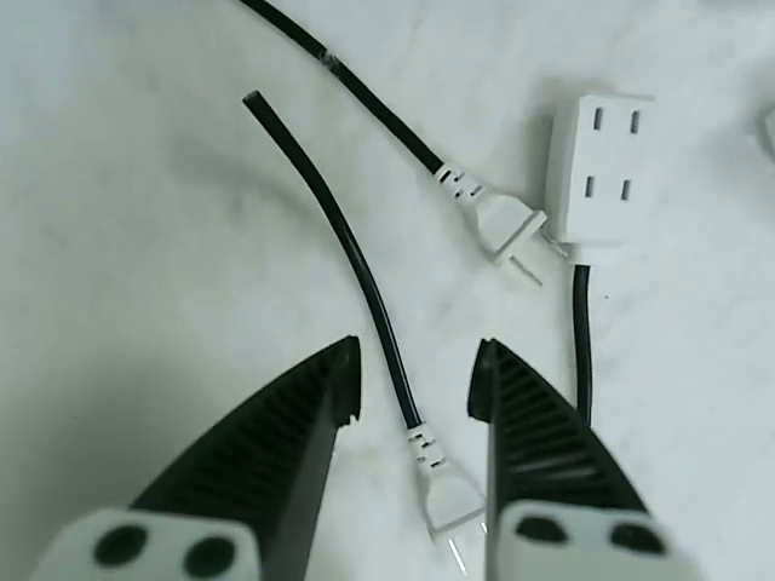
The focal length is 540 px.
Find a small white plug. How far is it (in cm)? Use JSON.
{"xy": [501, 220], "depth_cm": 19.8}
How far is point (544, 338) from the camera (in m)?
0.21
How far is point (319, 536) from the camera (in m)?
0.21
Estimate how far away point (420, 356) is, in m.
0.21
